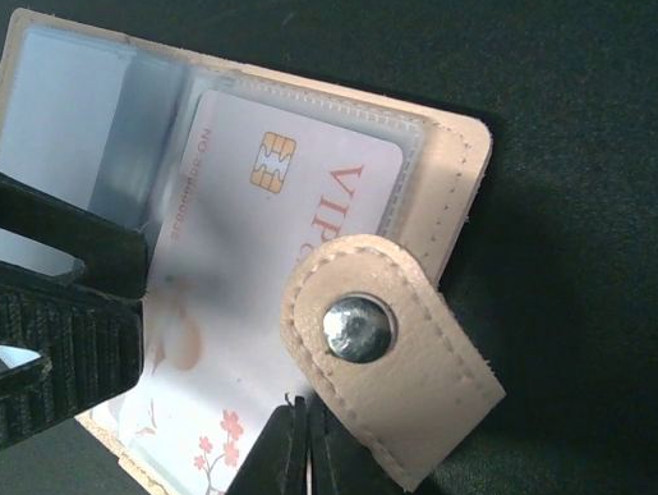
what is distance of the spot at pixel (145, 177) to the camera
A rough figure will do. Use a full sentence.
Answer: The z-distance from the camera to the spot at pixel (145, 177) is 123 millimetres.
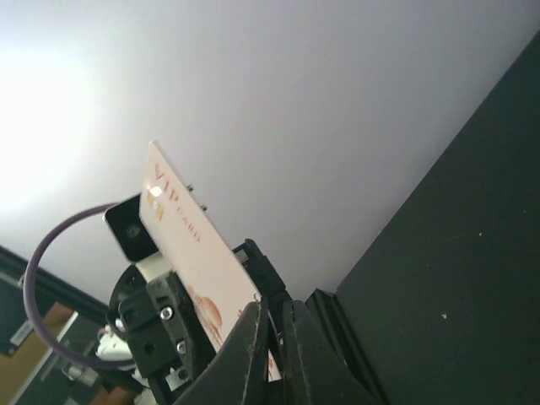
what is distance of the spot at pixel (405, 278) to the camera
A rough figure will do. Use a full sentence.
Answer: The z-distance from the camera to the spot at pixel (405, 278) is 485 millimetres.
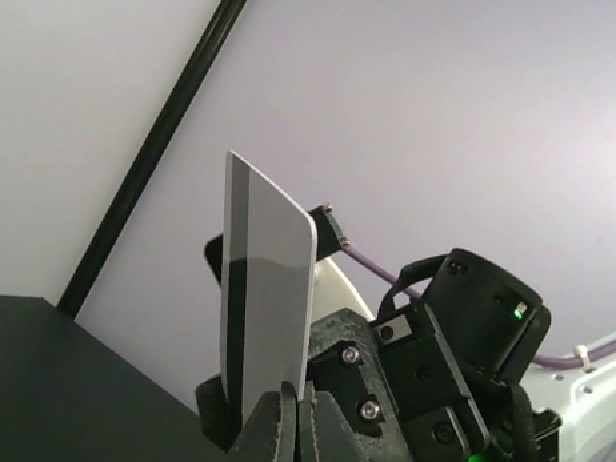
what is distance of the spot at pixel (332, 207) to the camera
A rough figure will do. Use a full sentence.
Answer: The z-distance from the camera to the spot at pixel (332, 207) is 835 millimetres.
